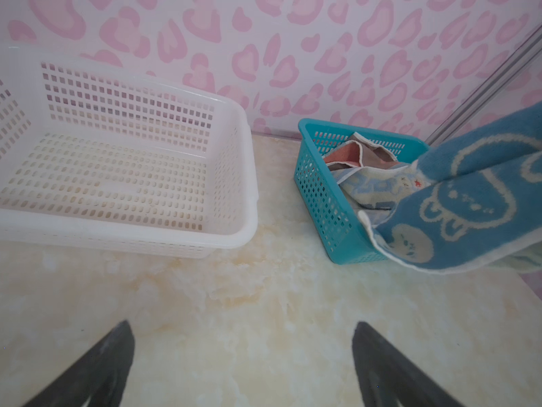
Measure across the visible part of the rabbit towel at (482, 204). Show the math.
Physical span ≈ 11.9 cm
Endpoints: (457, 137), (502, 257)
Apparent span = √((502 − 457)² + (257 − 137)²) = 128 px
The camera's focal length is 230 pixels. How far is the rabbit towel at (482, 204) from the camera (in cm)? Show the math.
Distance from the camera = focal length × physical span / apparent span = 230 × 11.9 / 128 = 21.4 cm
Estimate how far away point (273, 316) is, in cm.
29.7
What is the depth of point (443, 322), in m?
0.371
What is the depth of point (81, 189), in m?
0.316
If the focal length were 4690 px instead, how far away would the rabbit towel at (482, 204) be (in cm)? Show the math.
Distance from the camera = focal length × physical span / apparent span = 4690 × 11.9 / 128 = 436.0 cm
